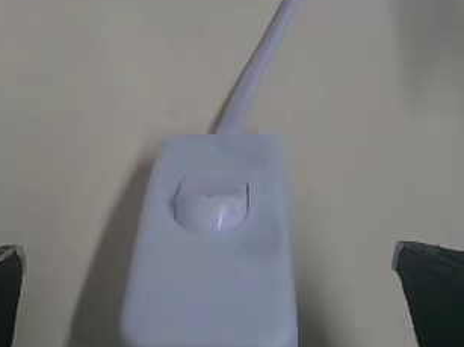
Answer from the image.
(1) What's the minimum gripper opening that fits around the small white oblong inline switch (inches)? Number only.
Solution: 0.5
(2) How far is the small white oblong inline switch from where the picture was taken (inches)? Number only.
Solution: 4.0
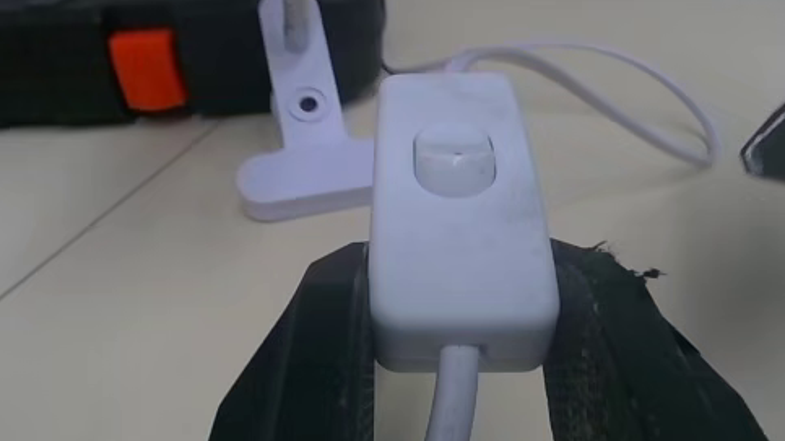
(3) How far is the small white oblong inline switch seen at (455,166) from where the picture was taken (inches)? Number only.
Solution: 3.6
